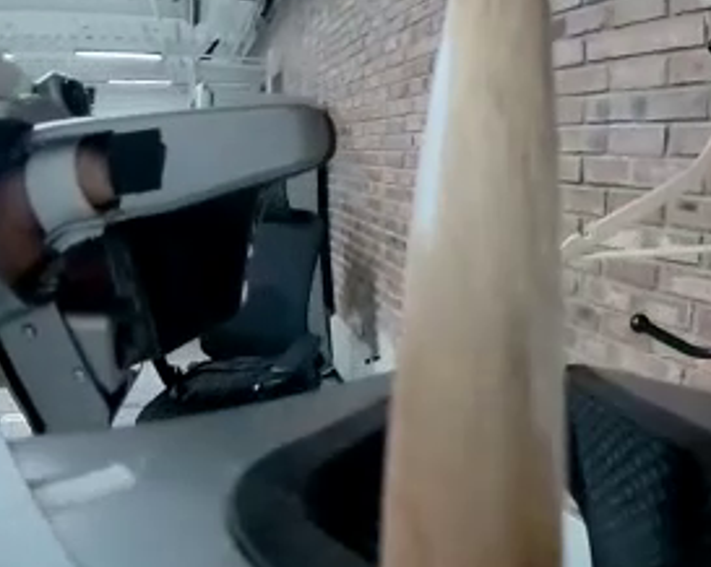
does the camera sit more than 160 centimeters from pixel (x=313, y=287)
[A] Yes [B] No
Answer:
[A] Yes
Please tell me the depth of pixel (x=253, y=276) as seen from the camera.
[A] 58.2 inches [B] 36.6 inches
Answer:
[A] 58.2 inches
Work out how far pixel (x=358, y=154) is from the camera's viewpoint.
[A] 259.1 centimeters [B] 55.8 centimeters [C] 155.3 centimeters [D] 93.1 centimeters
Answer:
[C] 155.3 centimeters
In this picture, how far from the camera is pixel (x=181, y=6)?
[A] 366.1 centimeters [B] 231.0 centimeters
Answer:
[A] 366.1 centimeters
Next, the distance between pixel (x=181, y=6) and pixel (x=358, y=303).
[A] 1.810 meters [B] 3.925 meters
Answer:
[B] 3.925 meters
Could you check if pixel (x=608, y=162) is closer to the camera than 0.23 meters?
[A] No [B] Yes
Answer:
[A] No
